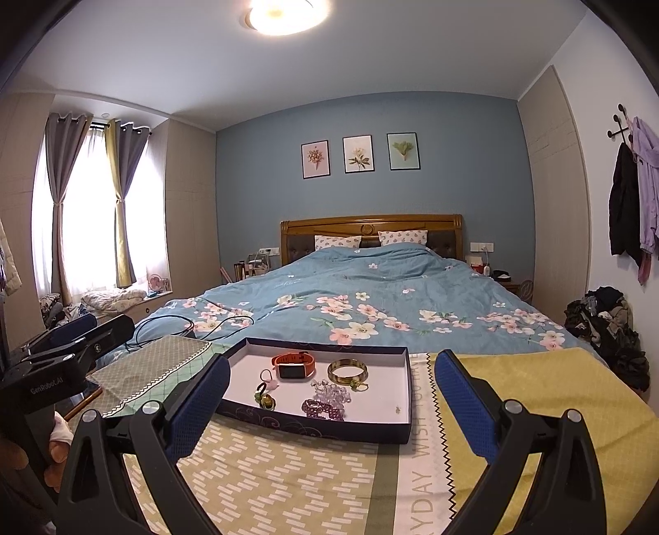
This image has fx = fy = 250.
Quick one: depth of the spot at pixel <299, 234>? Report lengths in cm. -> ~253.0 cm
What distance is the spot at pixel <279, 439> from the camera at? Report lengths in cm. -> ~24.5 cm
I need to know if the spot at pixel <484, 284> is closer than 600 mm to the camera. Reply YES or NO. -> NO
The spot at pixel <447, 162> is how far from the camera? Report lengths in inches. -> ~81.1 in
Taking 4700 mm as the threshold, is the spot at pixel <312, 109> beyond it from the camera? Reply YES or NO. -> NO
